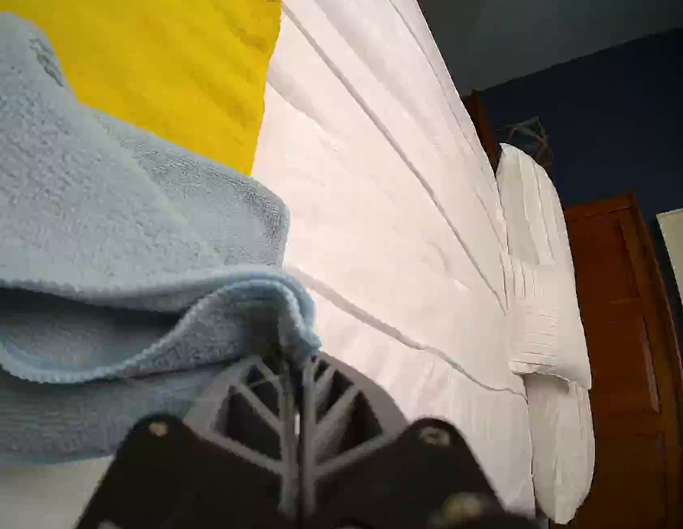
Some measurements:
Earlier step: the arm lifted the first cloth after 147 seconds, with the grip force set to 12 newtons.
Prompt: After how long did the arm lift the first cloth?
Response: 147 seconds

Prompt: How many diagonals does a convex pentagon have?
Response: A convex pentagon has five diagonals.

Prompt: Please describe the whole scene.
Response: A gripper is holding the edge of a light blue cloth above a bed with white covers. A yellow cloth lies on the bed, and white pillows rest at the far side. Beyond the bed are brown wooden furniture and a dark blue wall.

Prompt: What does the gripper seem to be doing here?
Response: It seems to be handling a cloth on a bed, perhaps to fold or move it.

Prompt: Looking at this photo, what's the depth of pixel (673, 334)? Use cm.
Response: 149.1 cm.

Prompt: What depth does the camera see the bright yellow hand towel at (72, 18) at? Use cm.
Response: 15.2 cm.

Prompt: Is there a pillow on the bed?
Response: Yes, there are white pillows on the bed.

